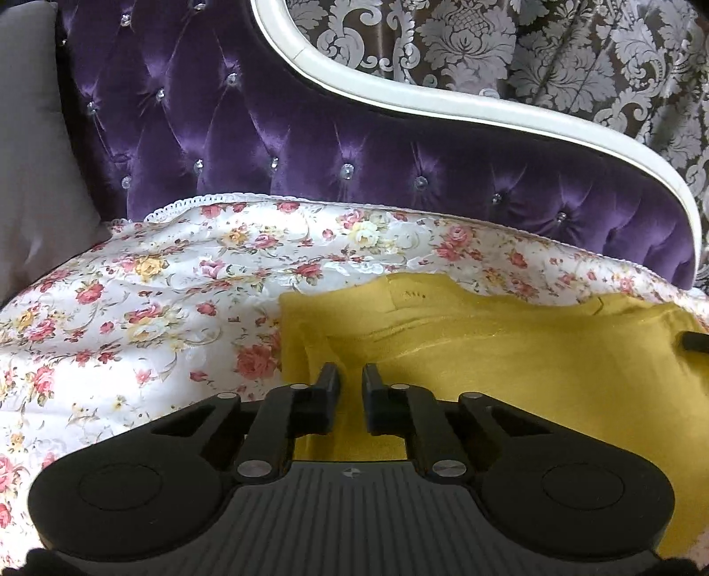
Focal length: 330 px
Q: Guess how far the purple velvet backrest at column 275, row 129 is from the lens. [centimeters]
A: 35.7 cm.
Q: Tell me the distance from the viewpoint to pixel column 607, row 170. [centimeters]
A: About 32.3 cm from the camera.
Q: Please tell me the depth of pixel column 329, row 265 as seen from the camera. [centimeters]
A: It's 28.3 cm away.
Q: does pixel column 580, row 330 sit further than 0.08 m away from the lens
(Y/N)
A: Y.
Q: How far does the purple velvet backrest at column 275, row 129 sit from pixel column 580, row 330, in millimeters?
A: Just about 383 mm.
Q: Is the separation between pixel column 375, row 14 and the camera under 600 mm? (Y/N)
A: Y.
